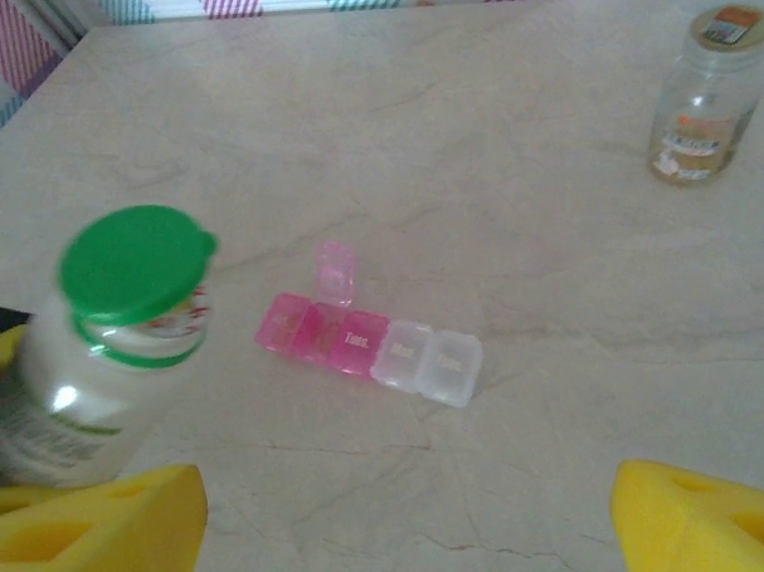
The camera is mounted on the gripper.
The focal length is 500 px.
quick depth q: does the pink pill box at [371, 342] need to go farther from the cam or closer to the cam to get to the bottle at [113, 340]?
closer
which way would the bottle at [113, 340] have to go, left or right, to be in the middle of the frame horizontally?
right
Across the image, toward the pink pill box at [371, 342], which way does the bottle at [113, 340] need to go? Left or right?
right
